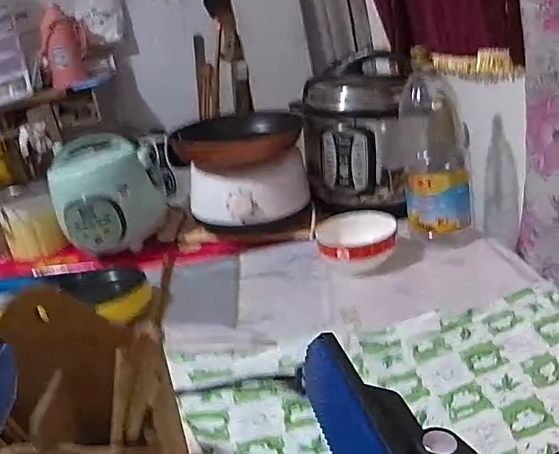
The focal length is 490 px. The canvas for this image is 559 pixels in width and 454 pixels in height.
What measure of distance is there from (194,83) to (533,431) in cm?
227.4

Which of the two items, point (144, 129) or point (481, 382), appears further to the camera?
point (144, 129)

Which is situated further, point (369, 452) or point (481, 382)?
point (481, 382)

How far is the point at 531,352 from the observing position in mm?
436

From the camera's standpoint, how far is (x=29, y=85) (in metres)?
1.899

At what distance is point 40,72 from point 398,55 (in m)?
1.723

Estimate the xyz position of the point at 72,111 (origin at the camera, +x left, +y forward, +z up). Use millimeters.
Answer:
(899, 1982, 517)

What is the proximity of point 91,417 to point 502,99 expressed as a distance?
29.40 inches

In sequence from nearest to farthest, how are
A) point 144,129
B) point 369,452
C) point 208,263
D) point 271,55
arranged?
1. point 369,452
2. point 208,263
3. point 271,55
4. point 144,129

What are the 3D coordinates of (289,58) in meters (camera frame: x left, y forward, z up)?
(-0.070, 2.181, 0.773)

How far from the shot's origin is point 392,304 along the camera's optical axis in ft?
1.954

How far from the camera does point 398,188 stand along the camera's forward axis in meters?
0.863

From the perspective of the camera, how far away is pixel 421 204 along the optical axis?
71.9cm

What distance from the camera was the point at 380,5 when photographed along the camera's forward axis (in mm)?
962

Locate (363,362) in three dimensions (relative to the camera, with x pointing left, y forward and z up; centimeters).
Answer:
(-8.9, 47.7, -13.5)

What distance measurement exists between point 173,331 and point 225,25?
6.219 ft

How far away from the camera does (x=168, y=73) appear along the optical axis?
7.554ft

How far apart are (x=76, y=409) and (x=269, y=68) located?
2082 mm

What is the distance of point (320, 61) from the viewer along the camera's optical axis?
7.410ft

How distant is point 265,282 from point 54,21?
1681 mm

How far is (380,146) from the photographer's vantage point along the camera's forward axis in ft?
2.727

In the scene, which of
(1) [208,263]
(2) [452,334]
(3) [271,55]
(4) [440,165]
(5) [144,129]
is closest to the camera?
(2) [452,334]

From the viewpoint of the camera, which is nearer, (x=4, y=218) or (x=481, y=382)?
(x=481, y=382)
